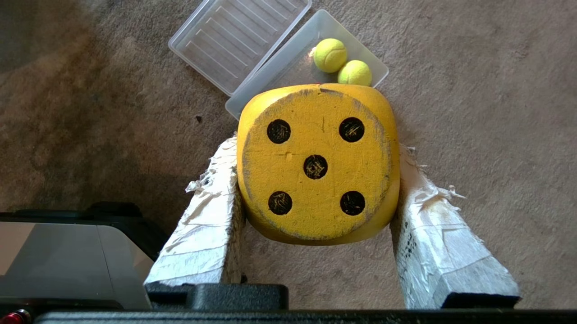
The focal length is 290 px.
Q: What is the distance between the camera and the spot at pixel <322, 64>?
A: about 567 millimeters
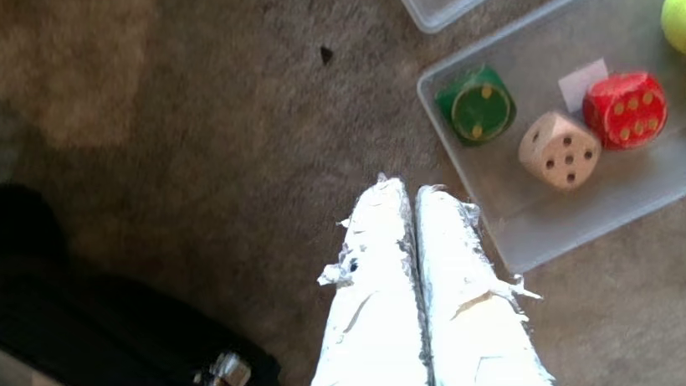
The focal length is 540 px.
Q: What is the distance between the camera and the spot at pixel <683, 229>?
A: about 496 millimeters
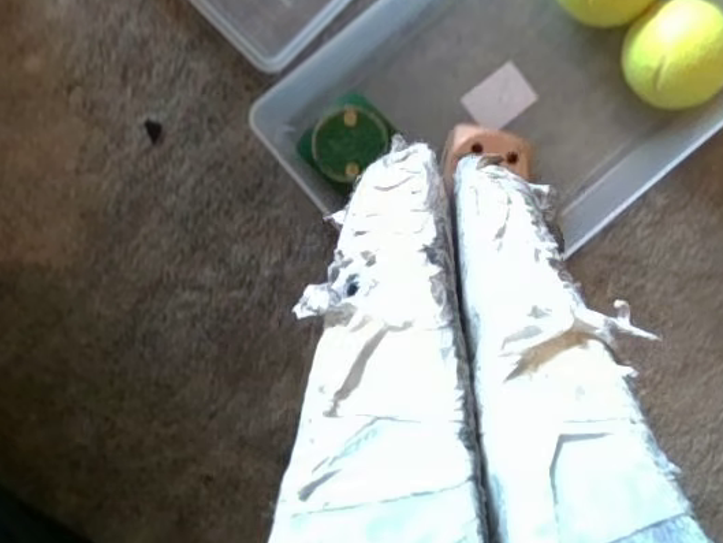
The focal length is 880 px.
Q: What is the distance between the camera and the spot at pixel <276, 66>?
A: about 552 millimeters
